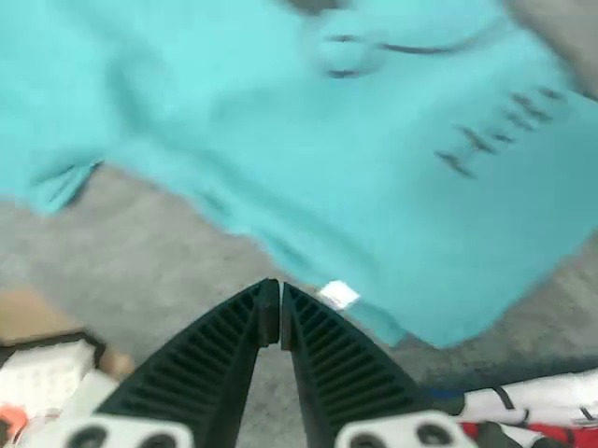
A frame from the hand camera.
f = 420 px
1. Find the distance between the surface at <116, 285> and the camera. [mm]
About 234 millimetres.
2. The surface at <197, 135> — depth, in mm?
About 195 millimetres.
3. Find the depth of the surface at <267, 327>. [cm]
About 12.0 centimetres.
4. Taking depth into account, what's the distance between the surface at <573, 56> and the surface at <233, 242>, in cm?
About 17.4 centimetres.
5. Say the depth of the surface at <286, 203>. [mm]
About 210 millimetres.
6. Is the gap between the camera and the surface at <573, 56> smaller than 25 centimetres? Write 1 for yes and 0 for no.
1
